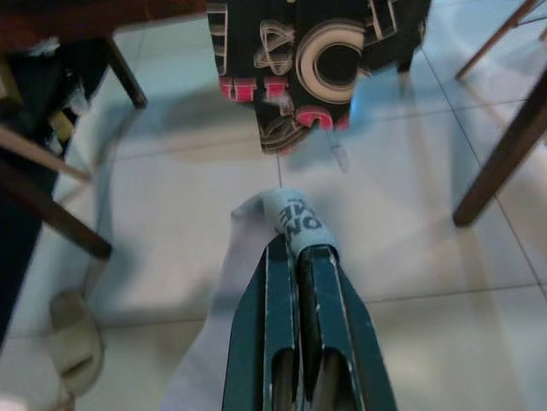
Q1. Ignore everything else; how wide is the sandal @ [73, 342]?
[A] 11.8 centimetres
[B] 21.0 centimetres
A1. [A] 11.8 centimetres

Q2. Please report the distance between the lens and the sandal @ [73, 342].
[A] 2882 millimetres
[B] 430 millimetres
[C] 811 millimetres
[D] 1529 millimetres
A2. [C] 811 millimetres

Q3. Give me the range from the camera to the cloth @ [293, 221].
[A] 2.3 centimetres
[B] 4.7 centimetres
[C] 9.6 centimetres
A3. [C] 9.6 centimetres

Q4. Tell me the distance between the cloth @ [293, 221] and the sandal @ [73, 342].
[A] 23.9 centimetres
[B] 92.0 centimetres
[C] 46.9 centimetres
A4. [B] 92.0 centimetres

